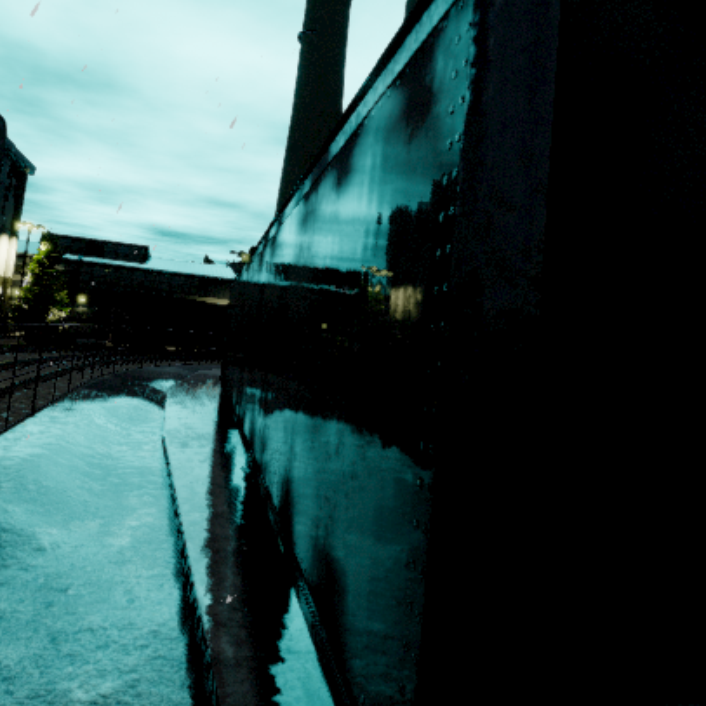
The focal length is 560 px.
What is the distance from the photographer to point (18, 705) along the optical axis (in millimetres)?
4040

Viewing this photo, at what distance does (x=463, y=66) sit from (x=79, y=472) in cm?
957

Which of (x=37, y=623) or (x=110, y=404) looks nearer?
(x=37, y=623)

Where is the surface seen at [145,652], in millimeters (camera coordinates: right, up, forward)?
(-1791, -2535, 4913)

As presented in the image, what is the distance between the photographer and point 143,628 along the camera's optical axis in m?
5.27

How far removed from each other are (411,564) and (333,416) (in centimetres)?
118

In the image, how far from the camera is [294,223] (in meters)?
4.92

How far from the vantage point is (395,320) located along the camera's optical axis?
214cm

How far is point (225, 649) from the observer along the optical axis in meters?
4.31

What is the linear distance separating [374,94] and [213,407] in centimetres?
1466

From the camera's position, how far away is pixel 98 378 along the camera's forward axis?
2108 cm

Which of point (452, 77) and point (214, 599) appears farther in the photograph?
point (214, 599)

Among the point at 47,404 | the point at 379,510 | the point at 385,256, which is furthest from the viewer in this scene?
the point at 47,404

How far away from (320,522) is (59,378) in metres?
18.5

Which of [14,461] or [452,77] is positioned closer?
[452,77]

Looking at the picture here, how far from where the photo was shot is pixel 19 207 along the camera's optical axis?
155ft

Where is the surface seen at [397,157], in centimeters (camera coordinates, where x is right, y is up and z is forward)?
(18, 82, 228)

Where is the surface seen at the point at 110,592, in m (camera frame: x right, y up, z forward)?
(-2.51, -2.44, 5.82)

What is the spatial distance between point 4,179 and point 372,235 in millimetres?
52667

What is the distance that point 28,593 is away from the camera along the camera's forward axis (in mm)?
5508

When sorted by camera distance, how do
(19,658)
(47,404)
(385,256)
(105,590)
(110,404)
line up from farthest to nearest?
(110,404) → (47,404) → (105,590) → (19,658) → (385,256)

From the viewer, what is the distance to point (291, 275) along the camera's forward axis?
4808 mm

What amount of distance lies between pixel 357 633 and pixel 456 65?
2082mm
